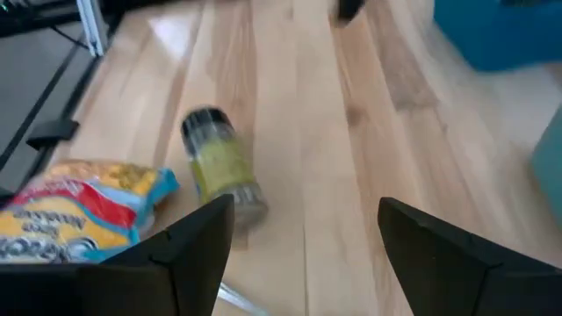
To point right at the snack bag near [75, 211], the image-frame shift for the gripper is down.
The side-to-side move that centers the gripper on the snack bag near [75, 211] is 0.161 meters to the left.
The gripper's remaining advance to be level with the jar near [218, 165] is 0.097 meters.
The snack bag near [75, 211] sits 0.206 meters from the camera.
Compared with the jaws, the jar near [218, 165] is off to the left.
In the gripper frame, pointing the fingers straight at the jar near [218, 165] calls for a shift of 0.057 meters to the left and 0.022 meters down.
